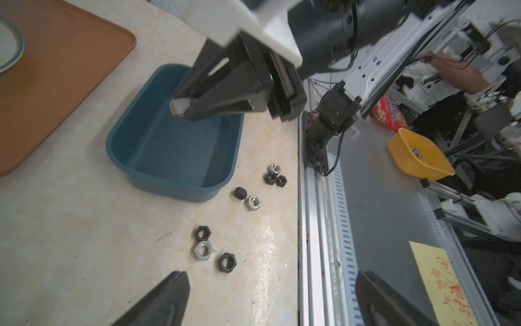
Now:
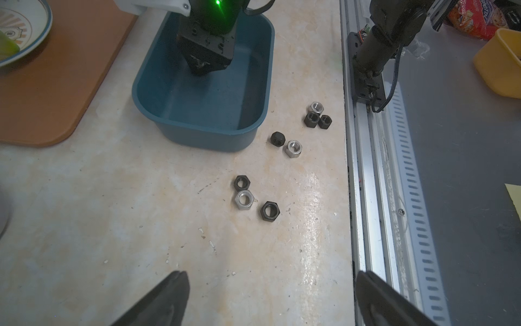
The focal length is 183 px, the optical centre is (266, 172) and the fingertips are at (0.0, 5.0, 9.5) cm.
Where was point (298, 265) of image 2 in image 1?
[249, 318]
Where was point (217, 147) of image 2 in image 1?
[182, 197]
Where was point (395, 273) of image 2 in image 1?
[332, 322]
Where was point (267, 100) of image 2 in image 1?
[234, 163]
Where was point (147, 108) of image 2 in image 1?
[116, 156]
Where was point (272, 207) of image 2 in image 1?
[230, 258]
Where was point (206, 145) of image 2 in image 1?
[171, 195]
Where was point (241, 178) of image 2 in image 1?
[202, 228]
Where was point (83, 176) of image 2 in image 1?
[20, 217]
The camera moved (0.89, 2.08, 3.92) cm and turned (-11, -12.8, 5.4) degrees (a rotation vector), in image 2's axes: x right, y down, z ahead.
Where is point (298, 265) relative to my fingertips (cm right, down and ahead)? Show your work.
Match in image 1: (249, 318)
Lens distortion: small
Corrected for the turn = (249, 318) rotated by (11, 12.8, -5.4) degrees = (301, 268)
Disparity in x = 301 − 298 = 3 px, too small to triangulate
Depth ≈ 23.4 cm
Right of the camera ≈ 4.1 cm
Down from the camera ≈ 11.1 cm
Offset = (right, down, depth) − fingertips = (4.1, 11.1, 23.4) − (0.0, 5.0, 9.5) = (4.1, 6.1, 13.9) cm
Between the fingers? no
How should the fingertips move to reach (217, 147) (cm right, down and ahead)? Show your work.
Match in image 1: (182, 197)
Lens distortion: small, but non-square pixels can throw off triangulation
Depth ≈ 25.5 cm
Right of the camera ≈ -6.9 cm
Down from the camera ≈ -3.3 cm
Offset = (right, down, depth) − fingertips = (-6.9, -3.3, 25.5) − (0.0, 5.0, 9.5) = (-6.9, -8.3, 16.0) cm
Between the fingers? no
